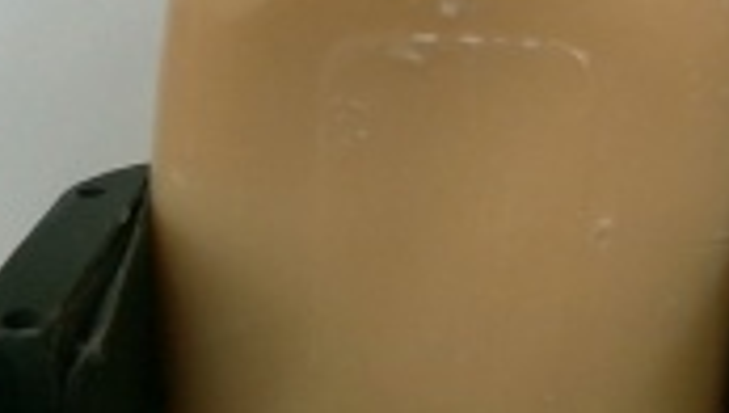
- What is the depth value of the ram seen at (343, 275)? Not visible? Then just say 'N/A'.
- N/A
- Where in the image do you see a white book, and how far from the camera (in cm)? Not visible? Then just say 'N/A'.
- N/A
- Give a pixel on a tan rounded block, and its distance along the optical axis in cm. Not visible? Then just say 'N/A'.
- (457, 204), 7.9 cm
